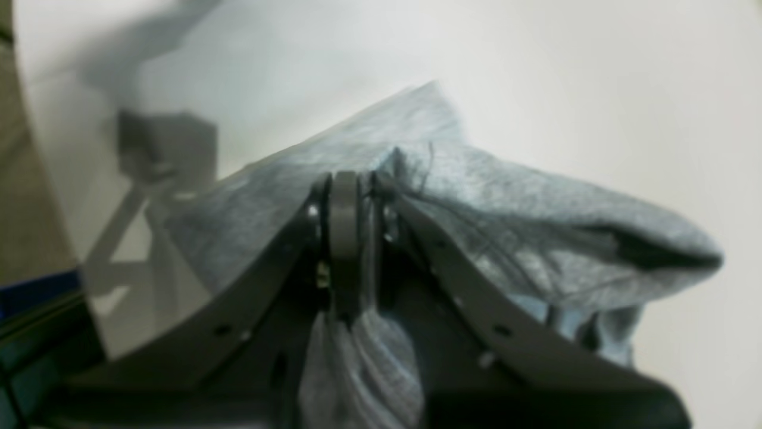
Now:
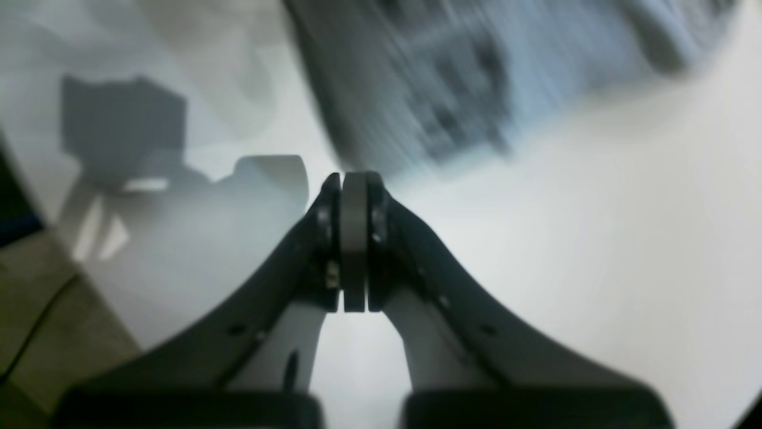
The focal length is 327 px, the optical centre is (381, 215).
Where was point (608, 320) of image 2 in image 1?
out of view
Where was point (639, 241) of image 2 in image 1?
out of view
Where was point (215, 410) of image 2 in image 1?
on the gripper
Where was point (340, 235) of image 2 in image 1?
on the gripper
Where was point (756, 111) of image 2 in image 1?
out of view
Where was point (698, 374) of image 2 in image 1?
out of view
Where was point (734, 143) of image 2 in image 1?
[752, 392]
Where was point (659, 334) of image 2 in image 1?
out of view
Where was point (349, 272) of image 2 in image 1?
on the gripper
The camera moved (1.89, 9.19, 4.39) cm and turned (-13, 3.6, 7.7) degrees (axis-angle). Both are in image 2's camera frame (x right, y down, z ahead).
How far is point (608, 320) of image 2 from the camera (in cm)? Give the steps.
In image 1: out of view, so can't triangulate
Estimated depth ≈ 25.4 cm
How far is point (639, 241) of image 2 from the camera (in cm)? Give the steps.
In image 1: out of view, so can't triangulate
Estimated depth ≈ 24.0 cm
